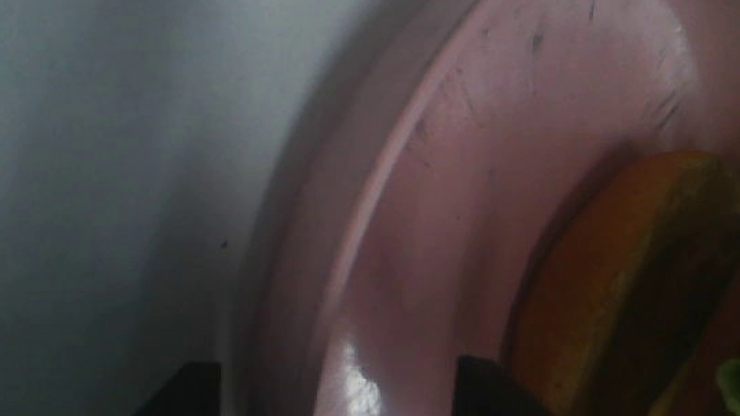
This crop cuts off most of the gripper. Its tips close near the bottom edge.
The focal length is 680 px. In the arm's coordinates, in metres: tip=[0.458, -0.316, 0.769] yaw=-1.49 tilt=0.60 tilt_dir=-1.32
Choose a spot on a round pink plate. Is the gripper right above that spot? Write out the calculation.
Round pink plate: at (364, 273)
Spot straight below the gripper: (311, 389)
Offset right in the image ≈ 0.011 m
Offset up in the image ≈ 0.021 m
Image right, in the arm's axes = (cos(yaw), sin(yaw)) = (cos(-1.49), sin(-1.49)) = (0.081, -0.997)
Image up, in the arm's axes = (-sin(yaw), cos(yaw)) = (0.997, 0.081)
Move = offset right · image right + offset up · image up = 0.011 · (0.081, -0.997) + 0.021 · (0.997, 0.081) = (0.022, -0.009) m
Goal = tip + move = (0.458, -0.316) + (0.022, -0.009) = (0.480, -0.325) m
Distance to move = √(0.022² + (-0.009)²) = 0.024 m
Lined up (within 0.02 m)? 0.024 ≥ 0.02, so no
